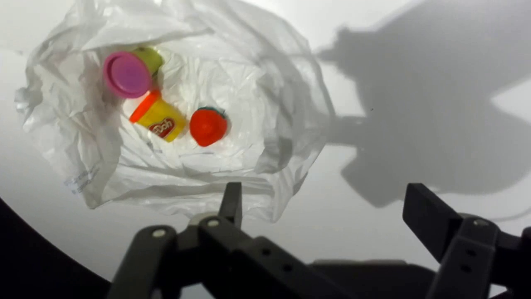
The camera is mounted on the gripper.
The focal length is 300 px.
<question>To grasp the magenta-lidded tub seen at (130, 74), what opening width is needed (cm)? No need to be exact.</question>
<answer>6 cm</answer>
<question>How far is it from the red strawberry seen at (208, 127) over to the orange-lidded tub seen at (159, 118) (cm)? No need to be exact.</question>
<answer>Looks like 6 cm.</answer>
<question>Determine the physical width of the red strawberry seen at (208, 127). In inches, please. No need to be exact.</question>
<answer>That'd be about 2 in.</answer>
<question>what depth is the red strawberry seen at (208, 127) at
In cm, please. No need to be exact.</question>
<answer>Roughly 37 cm from the viewpoint.</answer>
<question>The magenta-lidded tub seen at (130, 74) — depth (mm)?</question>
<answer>About 331 mm.</answer>
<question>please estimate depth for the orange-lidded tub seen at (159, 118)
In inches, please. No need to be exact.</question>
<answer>15 in.</answer>
